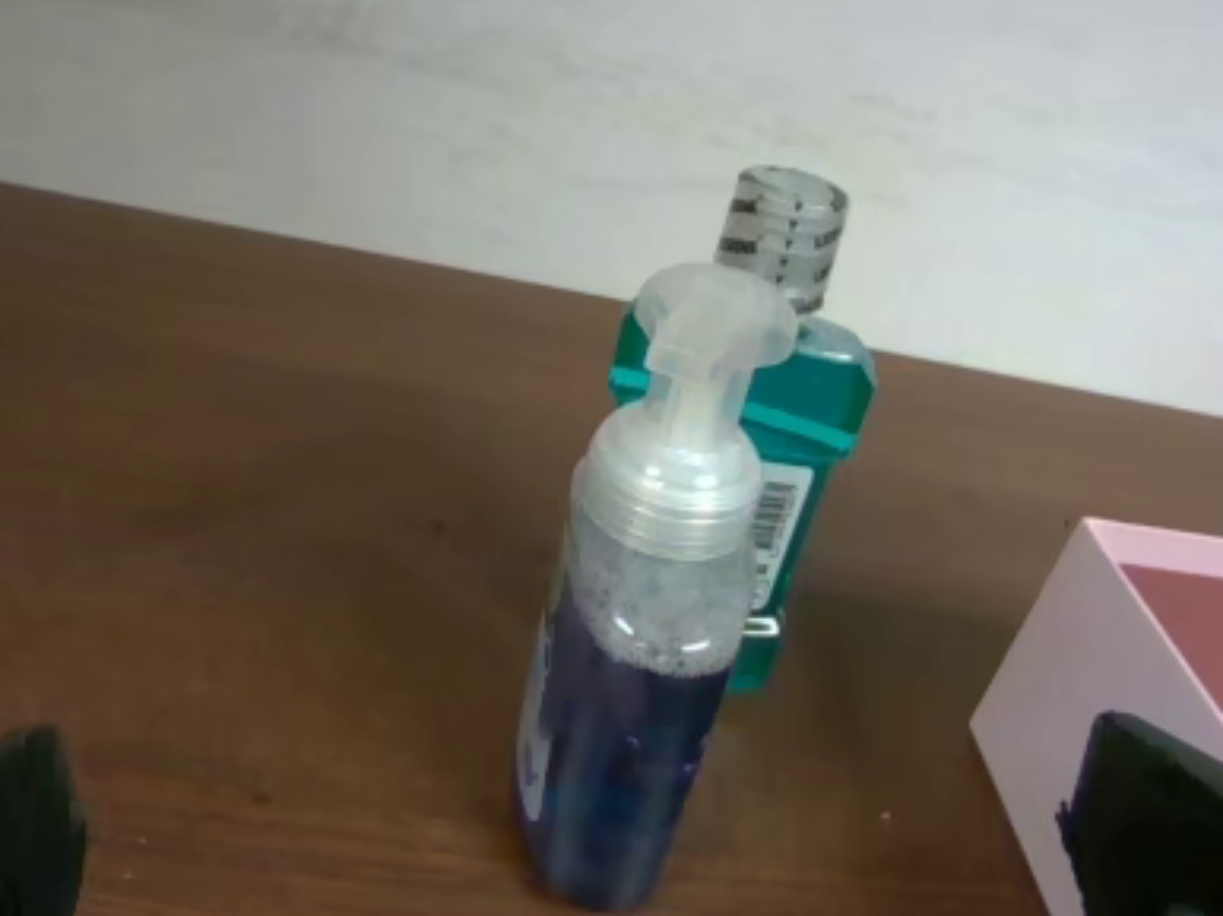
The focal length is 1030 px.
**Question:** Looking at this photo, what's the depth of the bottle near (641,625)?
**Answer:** 230 millimetres.

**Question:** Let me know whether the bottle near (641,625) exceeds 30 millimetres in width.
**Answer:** Yes.

